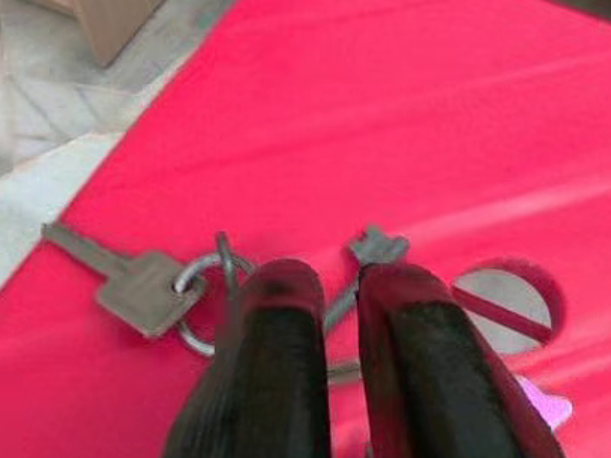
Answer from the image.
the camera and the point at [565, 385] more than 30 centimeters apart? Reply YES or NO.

NO

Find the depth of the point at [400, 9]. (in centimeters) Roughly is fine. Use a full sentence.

The point at [400, 9] appears at a camera distance of 22 centimeters.

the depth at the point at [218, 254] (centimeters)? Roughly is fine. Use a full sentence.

Seen from the camera, the point at [218, 254] lies at a depth of 17 centimeters.

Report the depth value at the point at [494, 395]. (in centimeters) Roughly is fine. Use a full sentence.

In this image, the depth of the point at [494, 395] is roughly 6 centimeters.

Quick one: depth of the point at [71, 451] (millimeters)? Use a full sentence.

The camera is separated from the point at [71, 451] by 147 millimeters.

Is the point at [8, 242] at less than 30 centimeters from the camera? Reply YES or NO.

NO

